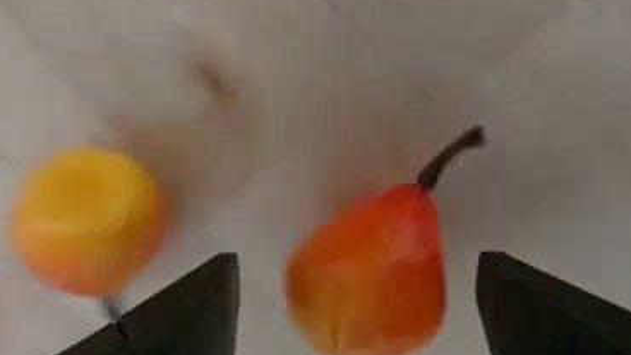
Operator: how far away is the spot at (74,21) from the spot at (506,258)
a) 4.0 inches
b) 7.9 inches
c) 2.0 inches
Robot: a
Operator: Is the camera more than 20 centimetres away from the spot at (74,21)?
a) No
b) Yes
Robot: a
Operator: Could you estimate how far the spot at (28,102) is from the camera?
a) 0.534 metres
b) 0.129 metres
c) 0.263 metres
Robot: b
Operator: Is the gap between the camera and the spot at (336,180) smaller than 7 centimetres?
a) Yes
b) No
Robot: b
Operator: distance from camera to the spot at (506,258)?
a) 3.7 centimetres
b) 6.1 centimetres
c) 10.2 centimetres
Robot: c
